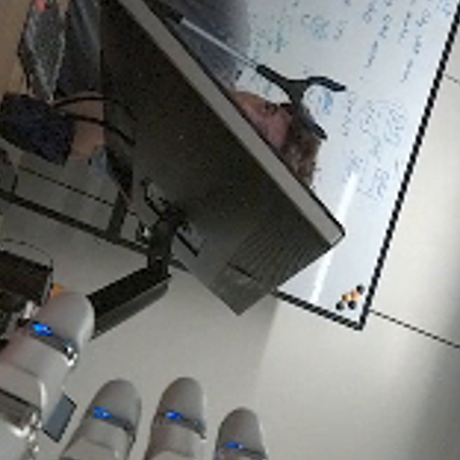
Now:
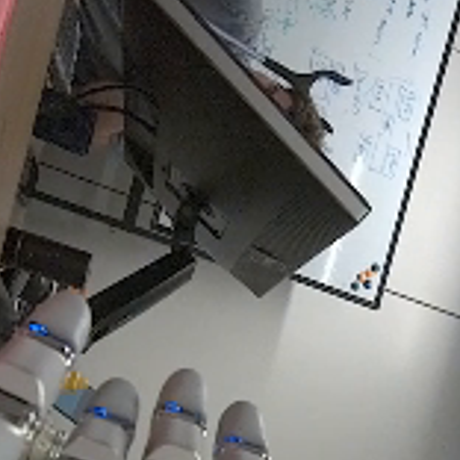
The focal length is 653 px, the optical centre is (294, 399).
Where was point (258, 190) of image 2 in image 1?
[233, 207]
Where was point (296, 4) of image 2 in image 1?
[289, 24]
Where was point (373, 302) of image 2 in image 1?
[357, 323]
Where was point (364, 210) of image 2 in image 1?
[338, 233]
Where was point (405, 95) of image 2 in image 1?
[394, 119]
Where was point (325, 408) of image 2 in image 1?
[307, 427]
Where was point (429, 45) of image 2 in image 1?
[420, 70]
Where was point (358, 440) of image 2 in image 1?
out of view
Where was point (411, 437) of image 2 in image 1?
out of view
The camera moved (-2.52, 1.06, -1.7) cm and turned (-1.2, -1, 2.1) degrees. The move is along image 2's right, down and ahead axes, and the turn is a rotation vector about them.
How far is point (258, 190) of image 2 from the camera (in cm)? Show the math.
Same point in image 1: (233, 207)
Lens distortion: small, but non-square pixels can throw off triangulation
Depth by eye ≈ 88.2 cm
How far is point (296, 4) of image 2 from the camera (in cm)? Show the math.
Same point in image 1: (289, 24)
Lens distortion: small, but non-square pixels can throw off triangulation
Depth by eye ≈ 206.8 cm
